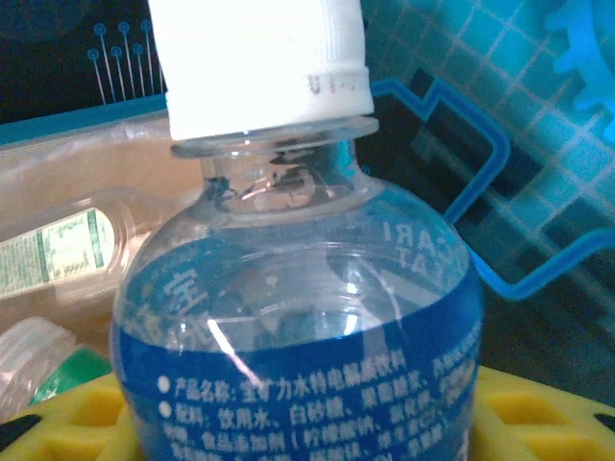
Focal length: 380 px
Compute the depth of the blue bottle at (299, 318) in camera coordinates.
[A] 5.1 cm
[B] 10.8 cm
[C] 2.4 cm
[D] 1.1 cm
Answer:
[A] 5.1 cm
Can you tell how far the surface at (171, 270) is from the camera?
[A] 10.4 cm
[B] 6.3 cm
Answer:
[B] 6.3 cm
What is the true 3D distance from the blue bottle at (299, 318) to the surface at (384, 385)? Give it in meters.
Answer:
0.014 m
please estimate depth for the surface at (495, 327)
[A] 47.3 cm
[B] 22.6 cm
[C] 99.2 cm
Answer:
[A] 47.3 cm
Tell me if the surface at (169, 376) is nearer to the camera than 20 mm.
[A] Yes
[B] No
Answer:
[B] No
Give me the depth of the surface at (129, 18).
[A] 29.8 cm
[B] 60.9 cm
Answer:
[B] 60.9 cm
